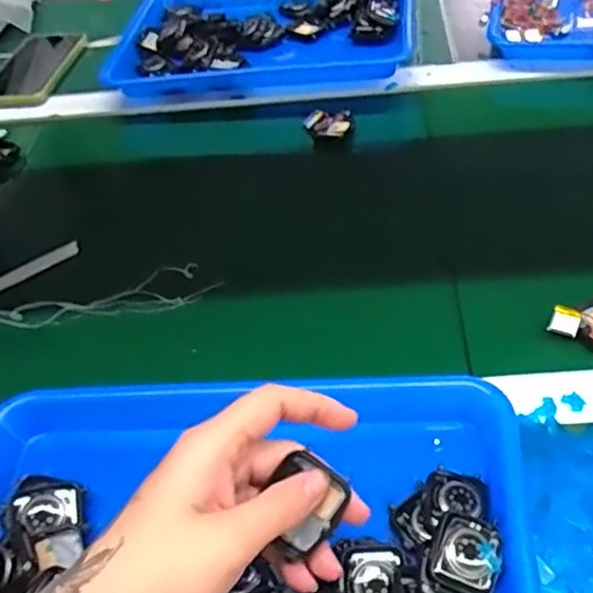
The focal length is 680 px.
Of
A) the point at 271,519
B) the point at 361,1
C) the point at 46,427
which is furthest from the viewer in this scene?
the point at 361,1

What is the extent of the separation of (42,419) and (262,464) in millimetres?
205

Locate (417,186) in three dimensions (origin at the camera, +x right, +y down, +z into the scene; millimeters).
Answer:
(124, -111, 691)

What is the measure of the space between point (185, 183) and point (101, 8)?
1.303ft

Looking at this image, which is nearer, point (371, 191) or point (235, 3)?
point (371, 191)

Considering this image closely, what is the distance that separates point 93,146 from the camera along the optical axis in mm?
761

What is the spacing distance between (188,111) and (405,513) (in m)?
0.541

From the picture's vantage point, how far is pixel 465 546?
13.47 inches

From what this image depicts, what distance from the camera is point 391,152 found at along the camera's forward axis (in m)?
0.681

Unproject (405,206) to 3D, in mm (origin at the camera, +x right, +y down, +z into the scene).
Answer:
(114, -92, 699)

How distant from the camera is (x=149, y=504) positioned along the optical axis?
0.283m

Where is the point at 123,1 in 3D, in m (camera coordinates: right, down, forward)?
(-0.231, -0.401, 0.999)

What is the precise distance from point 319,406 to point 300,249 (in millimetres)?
385

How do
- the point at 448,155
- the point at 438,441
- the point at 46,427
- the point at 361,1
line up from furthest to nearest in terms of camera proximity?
the point at 361,1 > the point at 448,155 > the point at 46,427 > the point at 438,441

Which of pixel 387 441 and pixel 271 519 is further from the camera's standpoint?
pixel 387 441

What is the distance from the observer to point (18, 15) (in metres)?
0.933

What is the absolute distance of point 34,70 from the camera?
0.957 metres

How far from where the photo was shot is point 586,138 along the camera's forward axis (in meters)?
0.674

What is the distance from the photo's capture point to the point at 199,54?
2.566 ft

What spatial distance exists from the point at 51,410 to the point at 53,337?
0.119m

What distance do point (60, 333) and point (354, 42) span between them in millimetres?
461

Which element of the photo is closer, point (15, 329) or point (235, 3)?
point (15, 329)

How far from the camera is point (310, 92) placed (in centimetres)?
75.2
